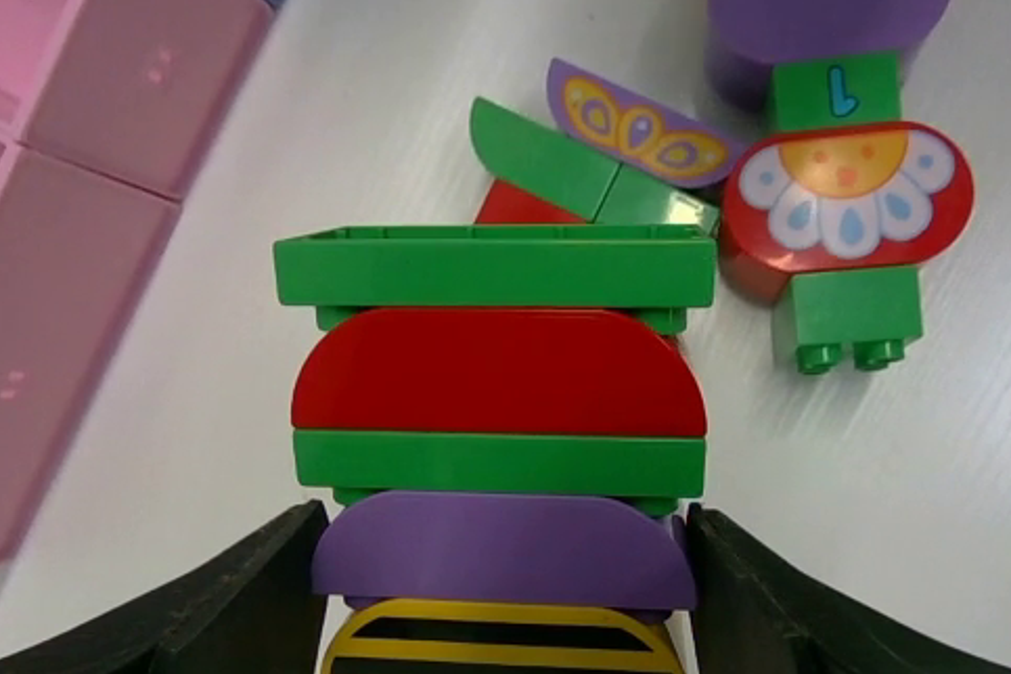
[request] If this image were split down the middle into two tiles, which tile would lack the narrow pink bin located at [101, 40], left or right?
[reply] right
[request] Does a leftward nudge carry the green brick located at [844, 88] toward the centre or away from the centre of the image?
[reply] toward the centre
